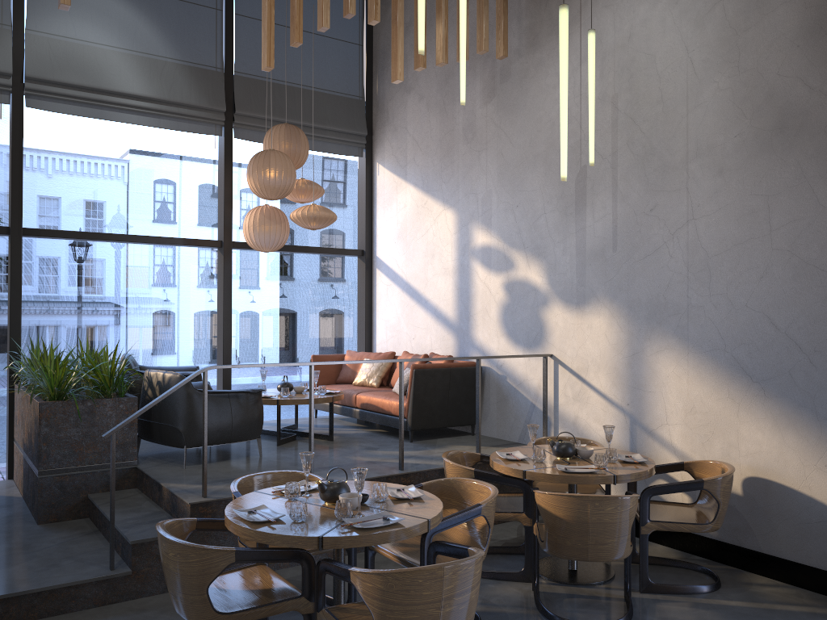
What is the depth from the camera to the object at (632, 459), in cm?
479.7
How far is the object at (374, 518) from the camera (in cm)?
328.9
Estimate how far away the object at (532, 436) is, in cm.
487.5
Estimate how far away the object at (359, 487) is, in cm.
342.9
